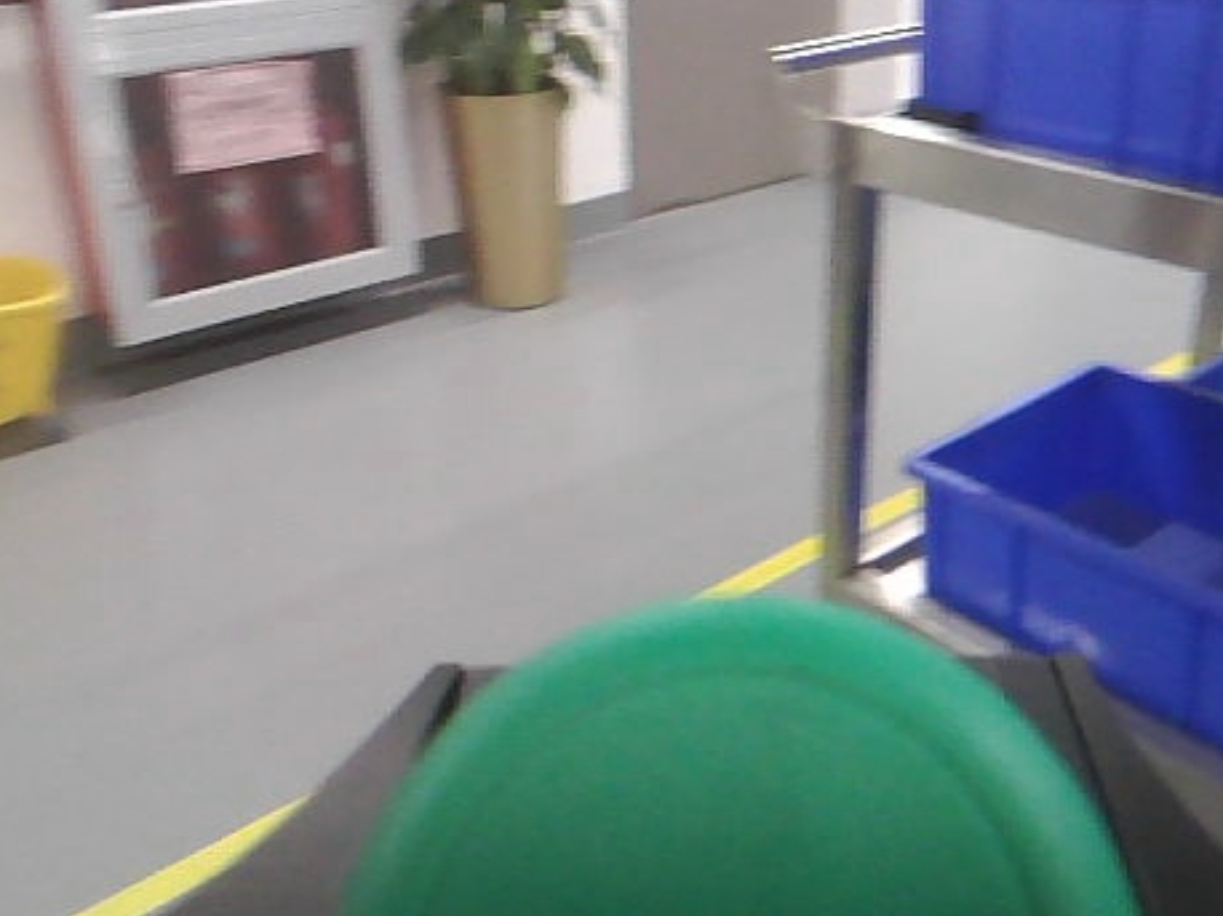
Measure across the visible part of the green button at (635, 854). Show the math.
Real size ≈ 4.2 cm
Edges: (367, 854), (1114, 854)
Size in the image = 1114 - 367 = 747 px
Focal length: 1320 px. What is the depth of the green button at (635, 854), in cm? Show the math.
Depth = focal length · real size / size in the image = 1320 · 4.2 / 747 = 7.4 cm
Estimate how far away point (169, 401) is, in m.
2.888
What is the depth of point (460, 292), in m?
3.508
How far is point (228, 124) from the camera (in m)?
2.874
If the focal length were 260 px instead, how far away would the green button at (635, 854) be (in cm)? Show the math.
Depth = focal length · real size / size in the image = 260 · 4.2 / 747 = 1.5 cm
